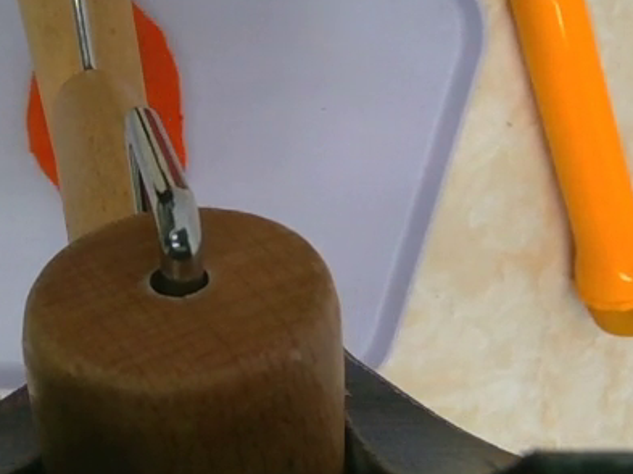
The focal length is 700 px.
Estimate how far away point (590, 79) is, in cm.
34.5
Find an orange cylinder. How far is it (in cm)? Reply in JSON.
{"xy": [619, 266], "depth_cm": 38.5}
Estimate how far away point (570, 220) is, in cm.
39.3
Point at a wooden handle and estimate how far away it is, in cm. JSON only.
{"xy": [184, 384], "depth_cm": 6.8}
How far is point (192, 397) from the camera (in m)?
0.07
